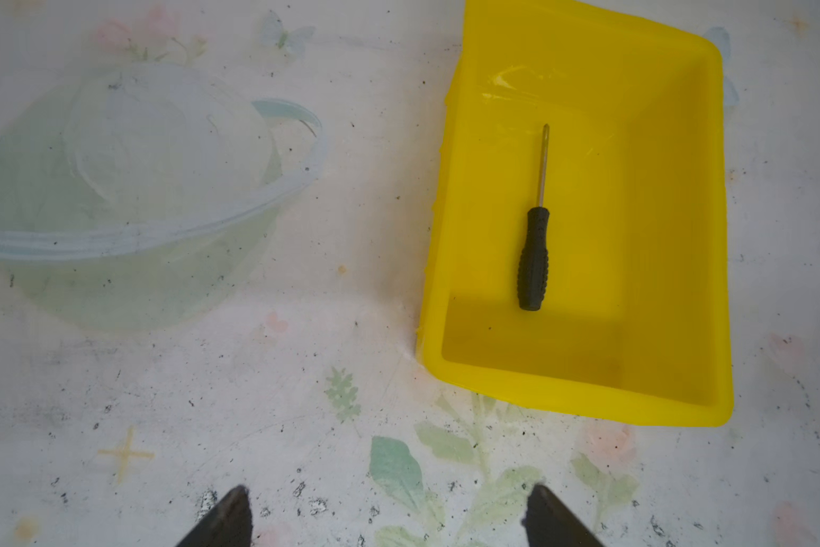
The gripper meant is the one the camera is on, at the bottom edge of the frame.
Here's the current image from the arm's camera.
sideways offset the small slim screwdriver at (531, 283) vs gripper
In cm, please. Answer in JSON. Positive means right.
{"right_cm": 10.6}
Left/right offset of the bright yellow rectangular plastic bin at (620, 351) with respect to the end effector? In cm, please. Answer in JSON. Use signs: + is right.
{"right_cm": 17.9}
How far forward, along the gripper's axis, is the small slim screwdriver from the tips of the jaws? In cm, please. Answer in JSON.
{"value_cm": 18.1}
Estimate how much forward motion is left before the fingertips draw even with the bright yellow rectangular plastic bin. In cm, please. Answer in JSON.
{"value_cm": 16.9}
